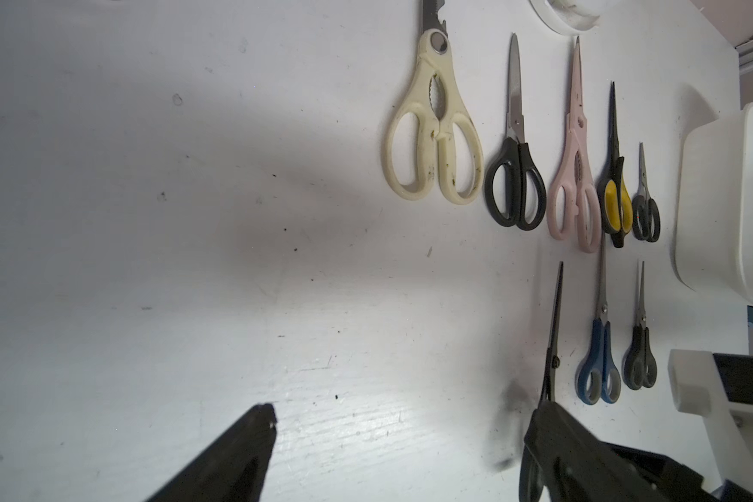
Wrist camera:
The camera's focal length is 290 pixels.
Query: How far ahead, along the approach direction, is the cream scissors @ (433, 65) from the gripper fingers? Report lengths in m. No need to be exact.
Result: 0.19
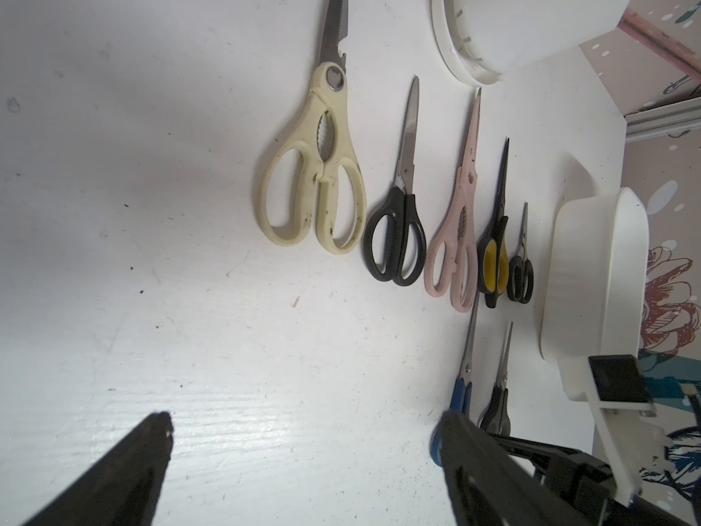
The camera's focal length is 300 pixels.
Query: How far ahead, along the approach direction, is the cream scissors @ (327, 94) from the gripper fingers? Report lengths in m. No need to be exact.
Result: 0.16
